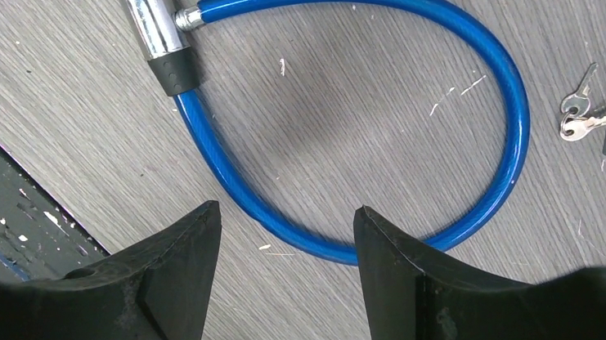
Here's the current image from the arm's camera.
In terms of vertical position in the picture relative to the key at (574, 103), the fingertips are further down.
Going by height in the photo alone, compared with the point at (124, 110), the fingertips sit lower.
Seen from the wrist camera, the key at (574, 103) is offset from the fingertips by 0.175 m to the right.
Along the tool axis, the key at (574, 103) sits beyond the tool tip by 0.087 m.
